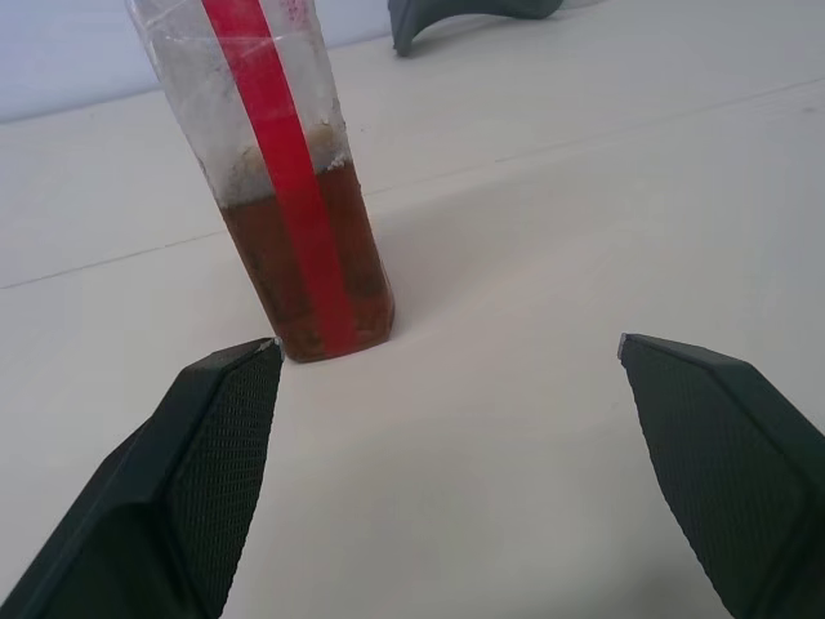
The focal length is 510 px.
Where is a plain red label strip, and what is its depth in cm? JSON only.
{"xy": [239, 22], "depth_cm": 13.3}
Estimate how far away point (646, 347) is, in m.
0.092
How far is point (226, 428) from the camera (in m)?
0.072
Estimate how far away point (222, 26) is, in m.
0.133
